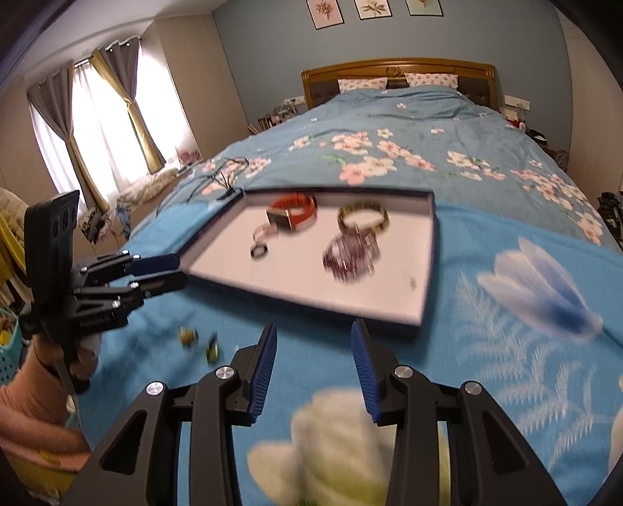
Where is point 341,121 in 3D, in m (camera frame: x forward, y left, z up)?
(0.927, -0.130, 0.669)

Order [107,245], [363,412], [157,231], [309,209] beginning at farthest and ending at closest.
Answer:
[107,245]
[157,231]
[309,209]
[363,412]

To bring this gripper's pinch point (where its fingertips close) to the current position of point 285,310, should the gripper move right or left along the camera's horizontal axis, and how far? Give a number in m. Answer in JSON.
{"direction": "left", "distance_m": 0.025}

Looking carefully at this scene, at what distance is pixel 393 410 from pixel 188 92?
2.85 meters

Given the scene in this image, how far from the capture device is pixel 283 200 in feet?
1.11

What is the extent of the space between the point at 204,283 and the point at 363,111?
1275 mm

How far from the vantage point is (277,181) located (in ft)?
1.90

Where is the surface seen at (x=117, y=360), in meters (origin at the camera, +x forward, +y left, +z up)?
(0.208, 0.244, -0.113)

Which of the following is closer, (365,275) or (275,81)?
(365,275)

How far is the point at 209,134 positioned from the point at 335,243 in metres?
2.67

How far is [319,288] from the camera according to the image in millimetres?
227

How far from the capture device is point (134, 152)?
177.5cm

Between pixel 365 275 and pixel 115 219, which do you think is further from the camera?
pixel 115 219

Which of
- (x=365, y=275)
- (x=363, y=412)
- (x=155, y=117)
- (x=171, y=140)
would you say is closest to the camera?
(x=363, y=412)

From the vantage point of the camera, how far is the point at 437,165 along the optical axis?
1.830 ft

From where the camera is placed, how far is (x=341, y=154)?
58.6 cm

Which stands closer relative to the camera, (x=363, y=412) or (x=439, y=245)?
(x=363, y=412)

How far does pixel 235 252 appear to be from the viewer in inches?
11.91

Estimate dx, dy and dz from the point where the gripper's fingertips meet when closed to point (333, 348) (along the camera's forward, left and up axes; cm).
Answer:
(5.0, -1.5, -2.5)

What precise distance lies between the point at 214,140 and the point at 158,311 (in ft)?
8.69

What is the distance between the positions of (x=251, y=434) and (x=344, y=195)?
290mm

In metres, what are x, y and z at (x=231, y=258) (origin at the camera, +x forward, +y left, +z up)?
(0.296, 0.105, 0.014)

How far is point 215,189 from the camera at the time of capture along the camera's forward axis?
2.672 feet

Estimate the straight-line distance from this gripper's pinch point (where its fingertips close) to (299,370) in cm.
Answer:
6.0

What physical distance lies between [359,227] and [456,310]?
0.490 ft

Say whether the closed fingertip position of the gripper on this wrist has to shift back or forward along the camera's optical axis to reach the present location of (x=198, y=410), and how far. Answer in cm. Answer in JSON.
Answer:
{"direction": "back", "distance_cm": 7.3}

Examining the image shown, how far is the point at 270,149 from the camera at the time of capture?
101.4cm
